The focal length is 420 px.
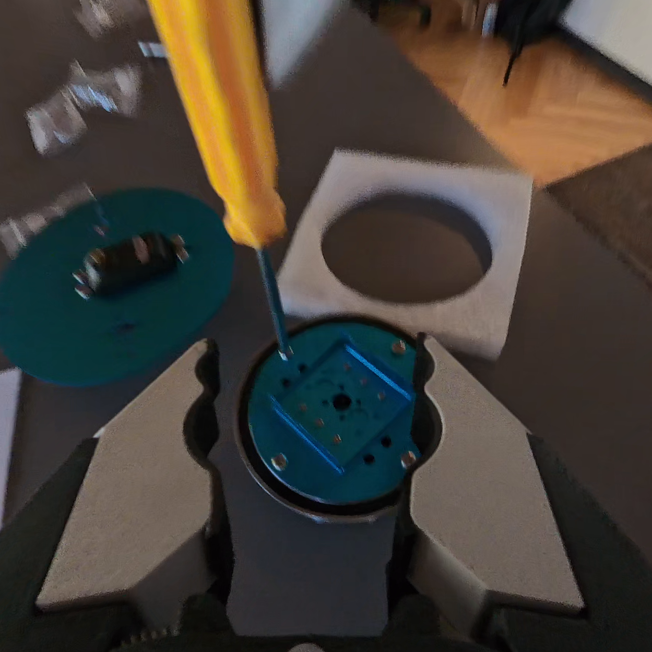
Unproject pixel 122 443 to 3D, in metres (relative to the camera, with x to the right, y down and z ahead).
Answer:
(-0.043, 0.026, 0.086)

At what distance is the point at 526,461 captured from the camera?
8.1 centimetres

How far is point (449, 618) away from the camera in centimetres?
6.3

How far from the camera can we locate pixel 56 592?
5.7cm

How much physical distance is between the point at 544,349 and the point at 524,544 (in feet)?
0.519

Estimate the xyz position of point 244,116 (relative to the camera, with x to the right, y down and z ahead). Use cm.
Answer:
(-1.6, -4.1, 9.2)

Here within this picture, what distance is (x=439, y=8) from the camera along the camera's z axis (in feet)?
9.659

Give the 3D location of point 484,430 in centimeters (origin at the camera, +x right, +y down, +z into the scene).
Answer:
(3.5, 2.4, 9.0)

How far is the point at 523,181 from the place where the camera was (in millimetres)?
248

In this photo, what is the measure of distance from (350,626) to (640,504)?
124mm

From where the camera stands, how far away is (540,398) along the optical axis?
0.190 metres

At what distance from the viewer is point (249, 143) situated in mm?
96

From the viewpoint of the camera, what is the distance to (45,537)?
0.214 feet

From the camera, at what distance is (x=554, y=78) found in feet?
7.880
